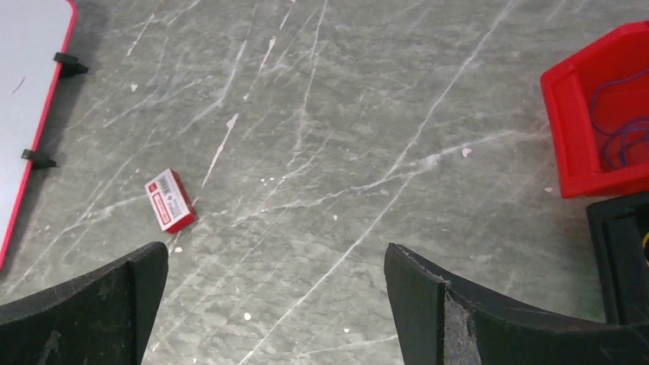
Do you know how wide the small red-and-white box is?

42 mm

